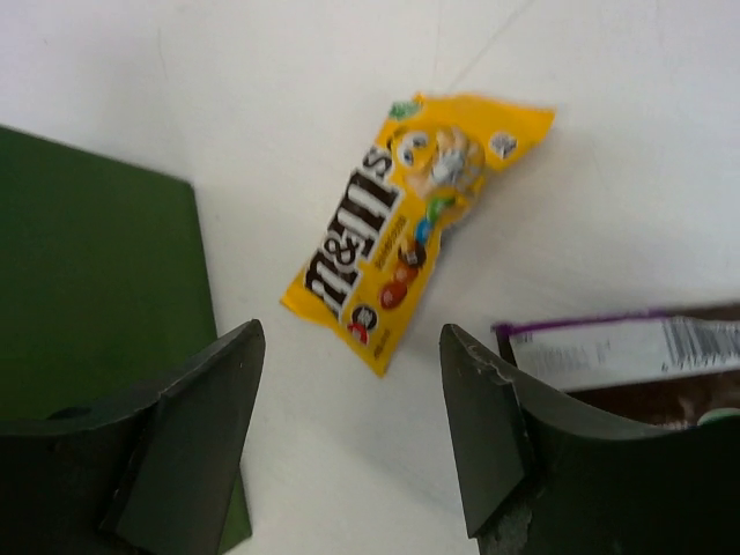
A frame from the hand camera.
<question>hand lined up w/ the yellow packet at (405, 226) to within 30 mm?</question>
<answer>yes</answer>
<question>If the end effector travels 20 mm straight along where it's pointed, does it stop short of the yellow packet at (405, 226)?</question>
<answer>yes</answer>
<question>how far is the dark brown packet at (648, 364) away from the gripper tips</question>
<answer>about 94 mm</answer>
